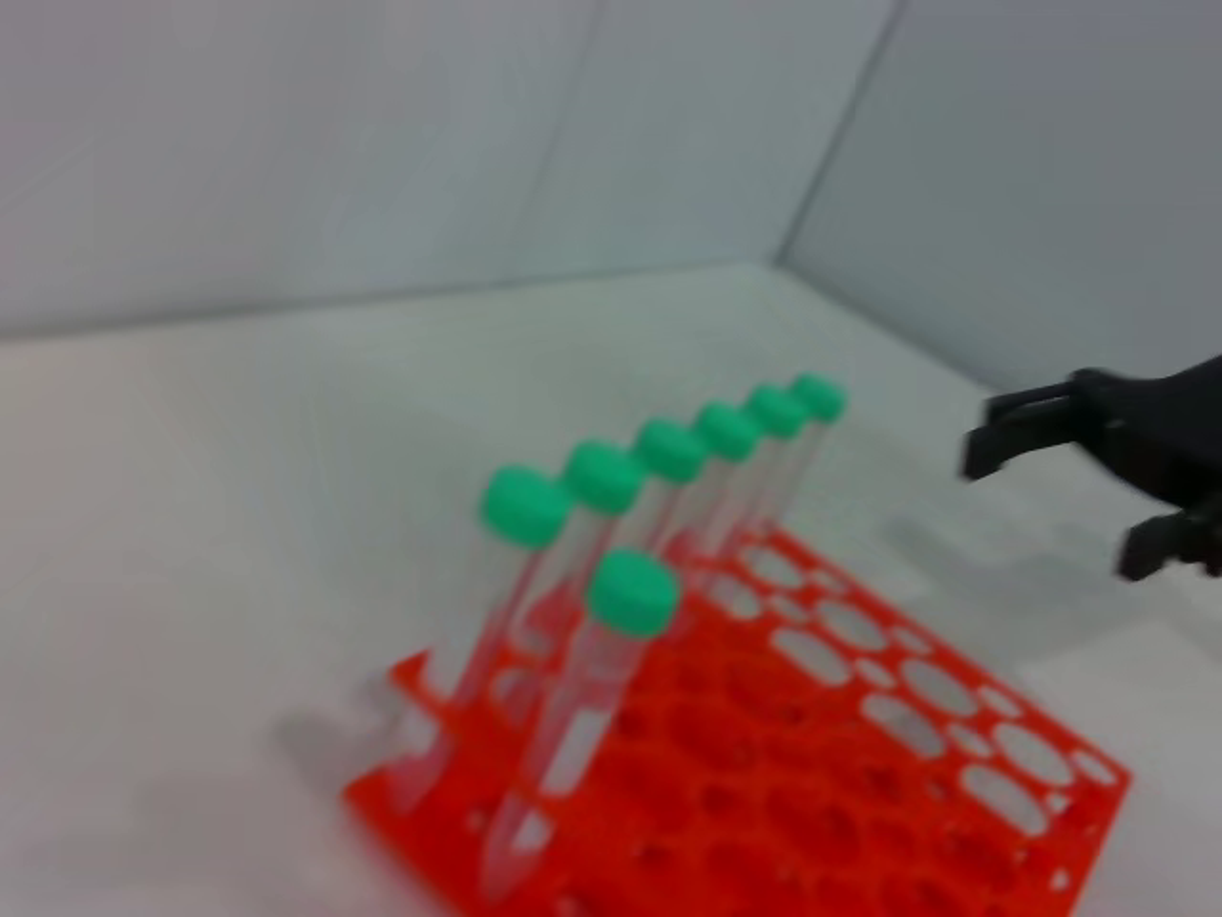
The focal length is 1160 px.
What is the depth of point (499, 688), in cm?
30.5
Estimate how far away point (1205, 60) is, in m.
0.809
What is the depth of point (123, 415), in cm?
43.4
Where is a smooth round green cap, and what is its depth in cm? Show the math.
Location: (524, 507)
Edges: (485, 491), (563, 522)
Size in pixels = sqrt((563 - 485)**2 + (522 - 491)**2) = 84 px
Real size ~ 1.9 cm
Distance from the camera = focal length * real size / size in pixels = 1160 * 1.9 / 84 = 26.2 cm
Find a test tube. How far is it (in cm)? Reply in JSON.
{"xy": [634, 591], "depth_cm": 25.0}
